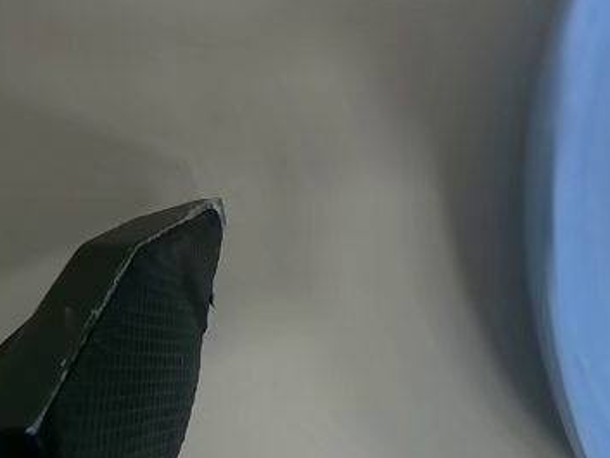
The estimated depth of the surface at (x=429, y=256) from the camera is 122 mm.
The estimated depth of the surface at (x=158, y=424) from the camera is 83 mm.
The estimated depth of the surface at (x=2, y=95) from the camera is 101 mm.
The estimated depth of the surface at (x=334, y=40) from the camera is 113 mm.
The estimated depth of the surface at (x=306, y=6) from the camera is 111 mm.
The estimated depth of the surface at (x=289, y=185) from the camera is 113 mm.
